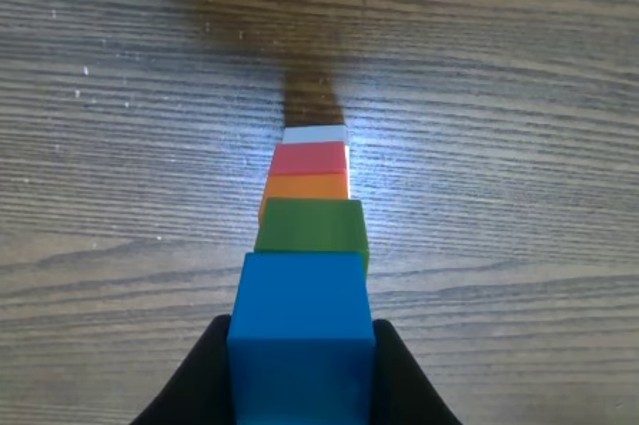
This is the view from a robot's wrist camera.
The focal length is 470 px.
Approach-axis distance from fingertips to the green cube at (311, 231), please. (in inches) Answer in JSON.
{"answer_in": 0.9}
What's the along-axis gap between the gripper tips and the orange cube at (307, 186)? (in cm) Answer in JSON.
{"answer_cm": 5.3}
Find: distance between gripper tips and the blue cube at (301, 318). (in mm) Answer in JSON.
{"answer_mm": 17}
